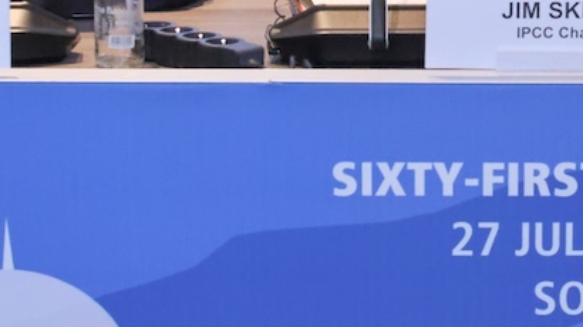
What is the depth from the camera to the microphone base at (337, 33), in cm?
469.3
